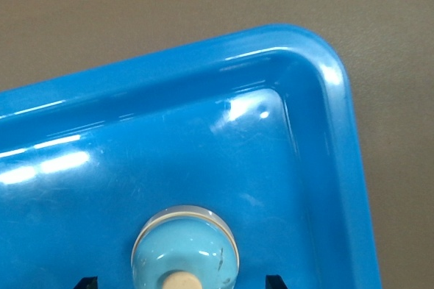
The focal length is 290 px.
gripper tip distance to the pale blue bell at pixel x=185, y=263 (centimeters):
2.7
